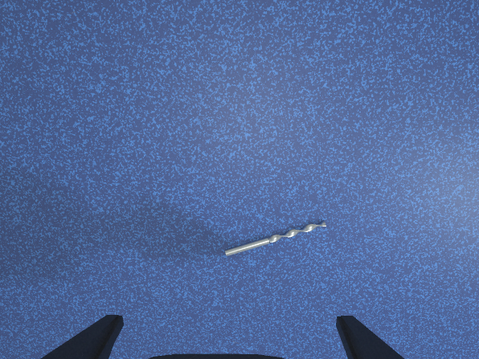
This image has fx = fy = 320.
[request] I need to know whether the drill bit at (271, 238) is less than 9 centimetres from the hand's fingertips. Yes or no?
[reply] yes
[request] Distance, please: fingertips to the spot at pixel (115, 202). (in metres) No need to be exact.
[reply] 0.09 metres
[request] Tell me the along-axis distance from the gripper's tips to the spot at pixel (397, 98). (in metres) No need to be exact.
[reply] 0.05 metres
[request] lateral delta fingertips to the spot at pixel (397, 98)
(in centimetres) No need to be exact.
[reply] 9 centimetres right
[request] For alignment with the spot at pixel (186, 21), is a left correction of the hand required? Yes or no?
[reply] yes
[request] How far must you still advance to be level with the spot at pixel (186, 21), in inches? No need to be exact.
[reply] 2 inches
